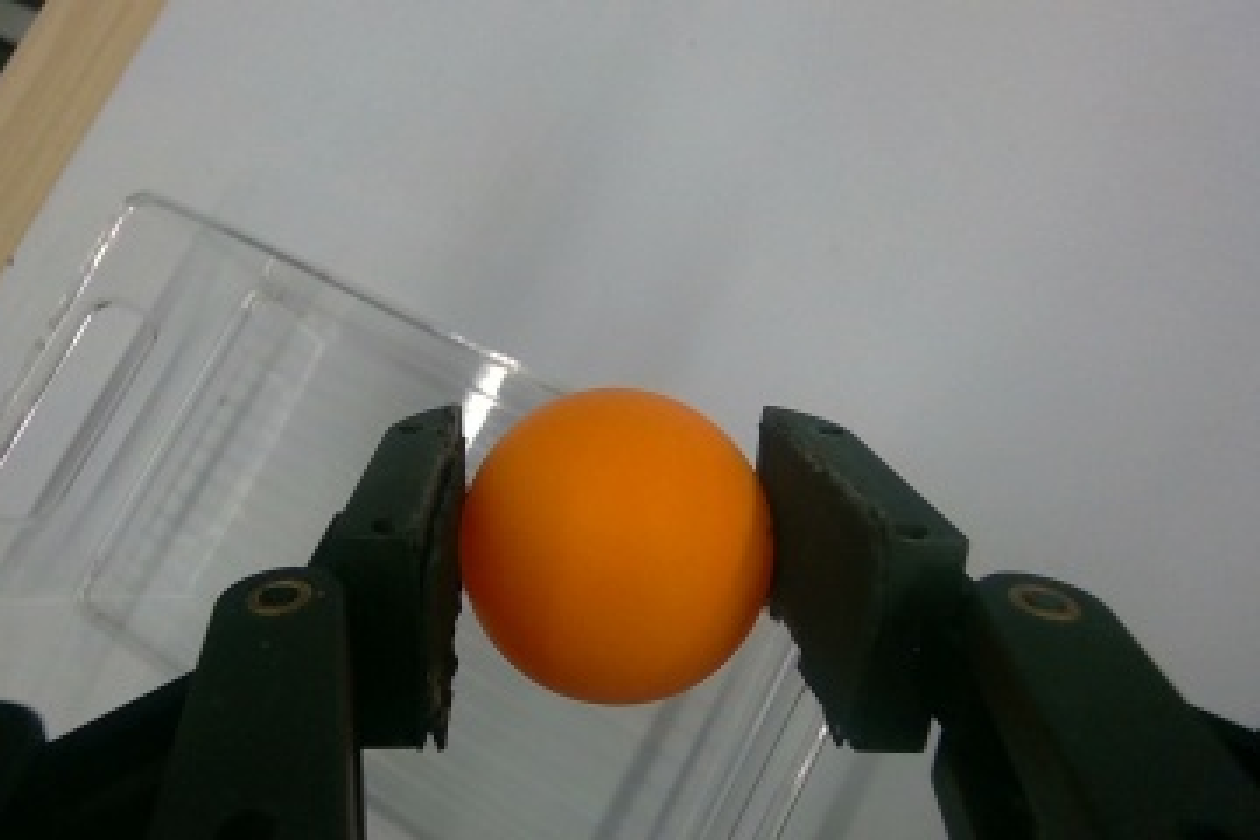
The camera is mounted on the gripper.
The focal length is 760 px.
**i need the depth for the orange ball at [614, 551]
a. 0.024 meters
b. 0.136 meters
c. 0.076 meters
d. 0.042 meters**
c

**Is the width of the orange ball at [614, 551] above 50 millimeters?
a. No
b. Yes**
a

